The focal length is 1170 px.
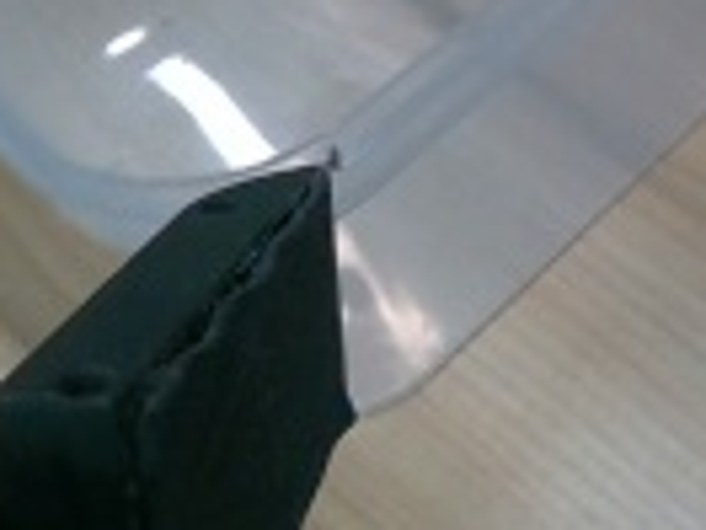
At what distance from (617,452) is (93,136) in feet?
0.480

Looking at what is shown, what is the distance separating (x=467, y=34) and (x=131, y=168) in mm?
138

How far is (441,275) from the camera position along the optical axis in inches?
10.22

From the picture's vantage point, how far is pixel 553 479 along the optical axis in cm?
24.2

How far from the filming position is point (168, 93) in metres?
0.302

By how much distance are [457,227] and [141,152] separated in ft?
0.267

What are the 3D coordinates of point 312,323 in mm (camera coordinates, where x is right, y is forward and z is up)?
(-3, 96, -4)

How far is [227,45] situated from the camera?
1.001 ft

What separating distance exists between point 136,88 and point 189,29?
0.067 feet

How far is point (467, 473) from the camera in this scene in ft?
0.807

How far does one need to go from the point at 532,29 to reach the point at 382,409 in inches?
4.14

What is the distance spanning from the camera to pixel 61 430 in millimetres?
71

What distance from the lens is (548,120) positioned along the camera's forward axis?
0.262 m

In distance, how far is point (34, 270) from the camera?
0.940ft

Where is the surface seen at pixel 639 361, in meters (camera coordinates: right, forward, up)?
(0.062, 0.249, -0.021)

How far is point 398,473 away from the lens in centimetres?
24.9

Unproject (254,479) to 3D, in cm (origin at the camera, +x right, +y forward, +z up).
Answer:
(-0.6, 8.6, -1.5)

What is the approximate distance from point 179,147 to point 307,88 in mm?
33
